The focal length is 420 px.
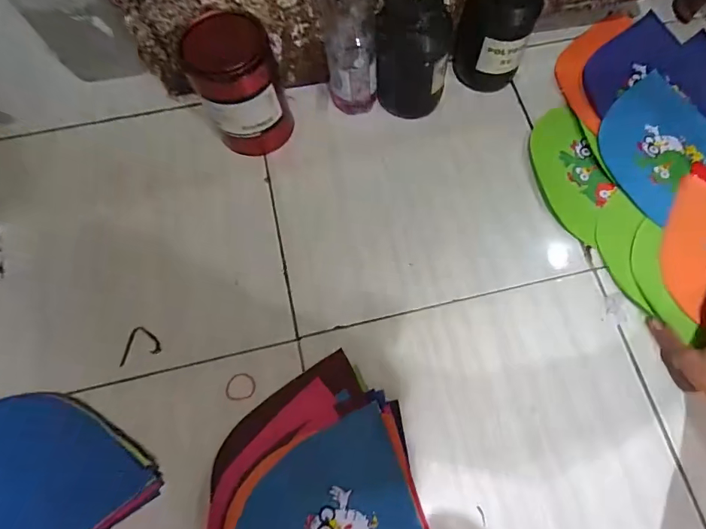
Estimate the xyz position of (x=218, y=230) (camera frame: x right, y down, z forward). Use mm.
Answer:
(-179, -44, 606)

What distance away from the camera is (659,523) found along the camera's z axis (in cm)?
41.7

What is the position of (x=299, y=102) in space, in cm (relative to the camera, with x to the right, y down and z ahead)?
(-7.8, -24.8, 68.9)

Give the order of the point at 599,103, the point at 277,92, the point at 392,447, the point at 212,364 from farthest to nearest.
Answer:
the point at 599,103
the point at 277,92
the point at 212,364
the point at 392,447

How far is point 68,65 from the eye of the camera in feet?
2.290

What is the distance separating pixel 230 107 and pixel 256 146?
0.224 ft

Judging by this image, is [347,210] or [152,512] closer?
[152,512]

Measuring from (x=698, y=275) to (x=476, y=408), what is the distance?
355mm

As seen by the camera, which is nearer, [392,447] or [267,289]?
[392,447]

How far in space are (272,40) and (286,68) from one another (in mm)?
38

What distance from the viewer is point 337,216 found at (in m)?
0.604

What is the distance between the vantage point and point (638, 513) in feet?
1.391

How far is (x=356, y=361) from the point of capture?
51.0 centimetres

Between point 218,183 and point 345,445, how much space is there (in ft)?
1.304

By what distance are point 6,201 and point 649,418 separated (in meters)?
0.893

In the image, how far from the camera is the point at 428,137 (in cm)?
63.6

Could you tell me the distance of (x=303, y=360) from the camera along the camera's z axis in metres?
0.528

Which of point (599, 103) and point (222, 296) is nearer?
point (222, 296)

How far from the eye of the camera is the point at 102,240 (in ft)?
1.964

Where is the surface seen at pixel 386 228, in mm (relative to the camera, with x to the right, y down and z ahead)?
(50, -48, 589)

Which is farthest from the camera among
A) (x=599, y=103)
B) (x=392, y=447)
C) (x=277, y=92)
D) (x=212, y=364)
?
(x=599, y=103)

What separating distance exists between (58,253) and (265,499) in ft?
1.378

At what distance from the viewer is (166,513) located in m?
0.471
